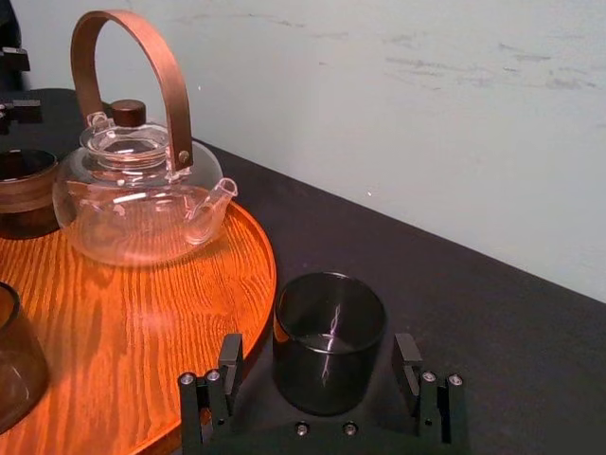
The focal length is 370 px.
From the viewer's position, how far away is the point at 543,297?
334mm

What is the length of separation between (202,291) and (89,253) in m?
0.096

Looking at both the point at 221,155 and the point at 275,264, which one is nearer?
the point at 275,264

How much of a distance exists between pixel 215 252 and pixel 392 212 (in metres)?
0.207

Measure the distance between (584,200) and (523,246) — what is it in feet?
0.219

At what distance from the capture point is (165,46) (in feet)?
0.824

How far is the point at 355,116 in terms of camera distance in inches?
16.09

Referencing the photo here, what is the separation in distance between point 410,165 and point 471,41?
4.92 inches

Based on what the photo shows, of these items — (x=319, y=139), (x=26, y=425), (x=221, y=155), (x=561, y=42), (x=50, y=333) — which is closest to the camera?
(x=26, y=425)

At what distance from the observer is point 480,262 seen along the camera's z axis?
0.370m

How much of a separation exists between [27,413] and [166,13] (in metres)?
0.516

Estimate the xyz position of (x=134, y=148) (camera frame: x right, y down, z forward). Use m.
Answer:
(-0.134, -0.067, 0.291)

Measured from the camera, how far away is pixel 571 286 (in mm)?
350

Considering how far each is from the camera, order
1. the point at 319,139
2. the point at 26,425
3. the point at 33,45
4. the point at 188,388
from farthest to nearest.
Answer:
the point at 33,45, the point at 319,139, the point at 26,425, the point at 188,388

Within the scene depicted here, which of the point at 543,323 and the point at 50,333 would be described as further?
the point at 543,323

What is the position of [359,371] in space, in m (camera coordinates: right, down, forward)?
(0.030, 0.077, 0.208)

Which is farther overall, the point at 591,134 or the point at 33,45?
the point at 33,45

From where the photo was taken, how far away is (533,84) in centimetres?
30.3

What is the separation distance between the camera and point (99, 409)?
214mm

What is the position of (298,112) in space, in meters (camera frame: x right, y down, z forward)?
(-0.008, -0.146, 0.451)

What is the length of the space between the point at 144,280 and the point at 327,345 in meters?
0.159

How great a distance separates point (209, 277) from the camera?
1.037ft

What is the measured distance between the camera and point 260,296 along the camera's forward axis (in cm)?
30.2
